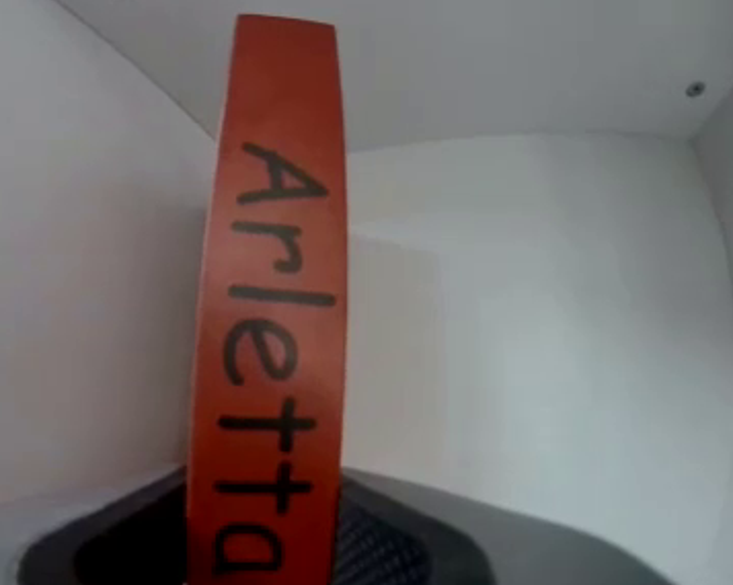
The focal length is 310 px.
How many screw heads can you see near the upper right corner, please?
Just one.
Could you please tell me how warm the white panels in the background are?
I'm afraid I can't tell the temperature of the white panels from a photo.
How much distance separates the camera from pixel (440, 329)?
Approx. 201 millimetres
Tell me the distance from the viewpoint to pixel (458, 378).
Approx. 192 millimetres
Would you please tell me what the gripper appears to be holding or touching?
It appears to be holding a long red object with "Arletta" written on it in black.
